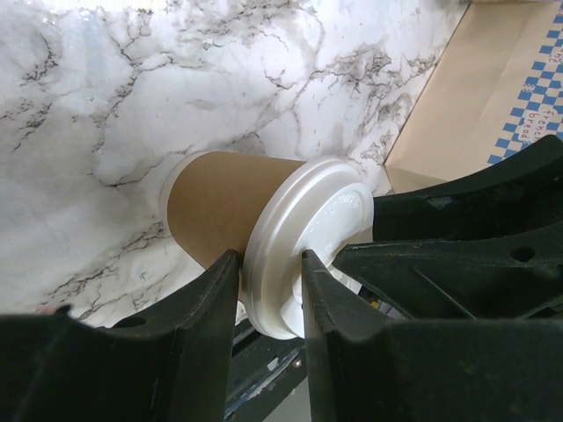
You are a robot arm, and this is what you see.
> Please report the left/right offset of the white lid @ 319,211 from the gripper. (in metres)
Right 0.021 metres
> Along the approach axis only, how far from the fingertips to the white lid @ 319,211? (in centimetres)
Approx. 1.1 centimetres
